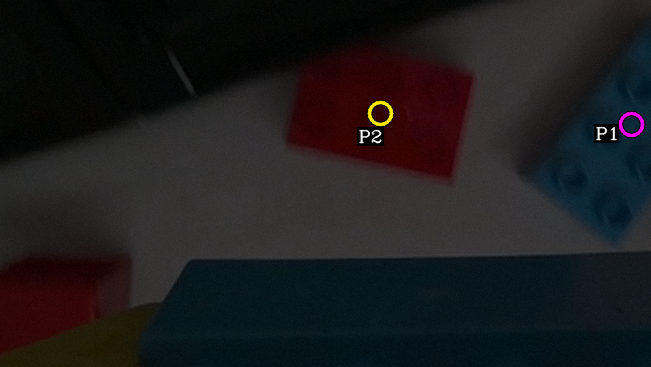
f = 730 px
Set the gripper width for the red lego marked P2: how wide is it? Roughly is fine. Around 32 millimeters.
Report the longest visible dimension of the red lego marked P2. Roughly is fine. Around 47 millimeters.
